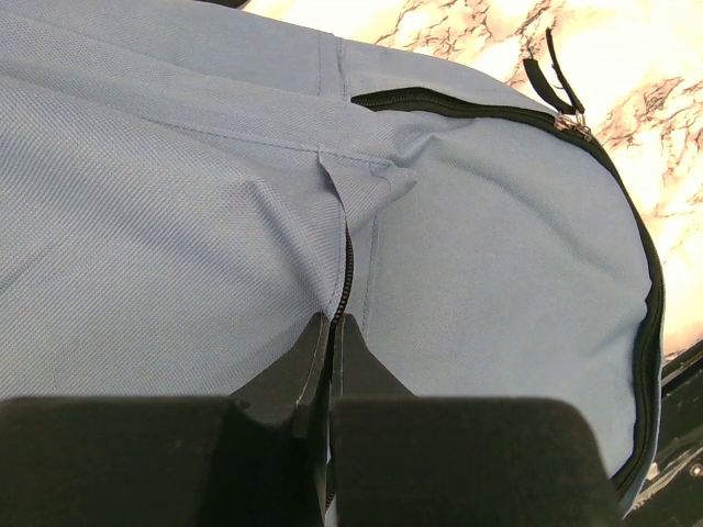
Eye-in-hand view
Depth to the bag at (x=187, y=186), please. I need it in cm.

Roughly 16.1 centimetres.

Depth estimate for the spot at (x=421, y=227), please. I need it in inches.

Roughly 8.6 inches.

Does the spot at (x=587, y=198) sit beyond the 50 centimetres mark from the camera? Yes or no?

No.

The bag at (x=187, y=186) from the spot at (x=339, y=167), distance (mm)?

Roughly 65 millimetres.

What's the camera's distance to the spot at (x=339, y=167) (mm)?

Roughly 191 millimetres.

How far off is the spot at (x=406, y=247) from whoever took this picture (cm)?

Roughly 21.7 centimetres.

